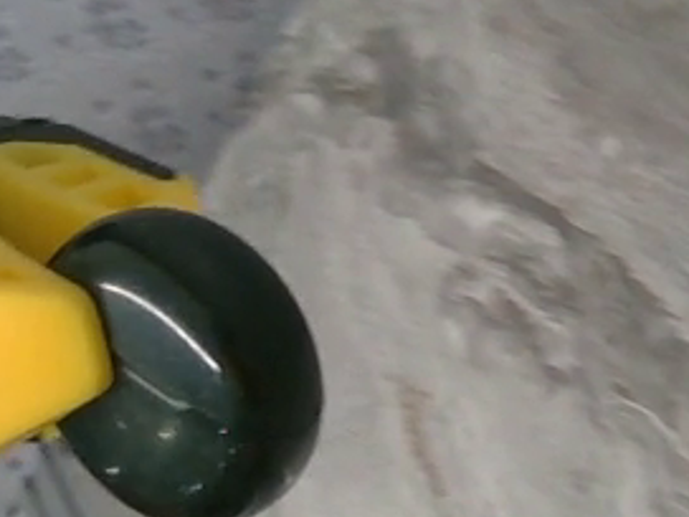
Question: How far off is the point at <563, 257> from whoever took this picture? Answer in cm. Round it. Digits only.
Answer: 44

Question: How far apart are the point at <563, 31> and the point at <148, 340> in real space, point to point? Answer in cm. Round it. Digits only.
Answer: 40

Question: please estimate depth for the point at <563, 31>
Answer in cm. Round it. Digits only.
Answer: 49

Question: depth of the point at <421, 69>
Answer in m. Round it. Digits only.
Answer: 0.58

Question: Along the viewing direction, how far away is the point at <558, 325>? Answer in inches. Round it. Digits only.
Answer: 17

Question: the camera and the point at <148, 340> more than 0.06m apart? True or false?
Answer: True

